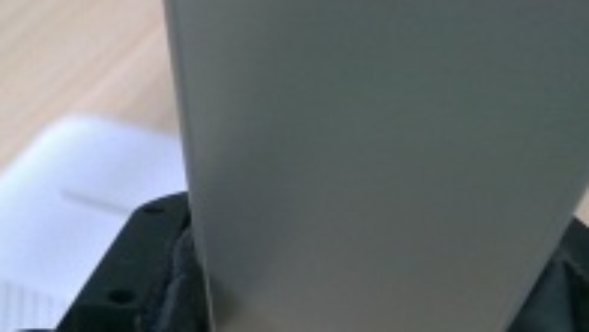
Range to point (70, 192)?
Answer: around 8.2in
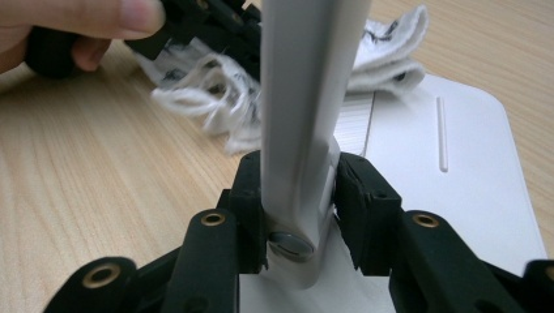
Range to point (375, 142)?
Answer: around 6.2in
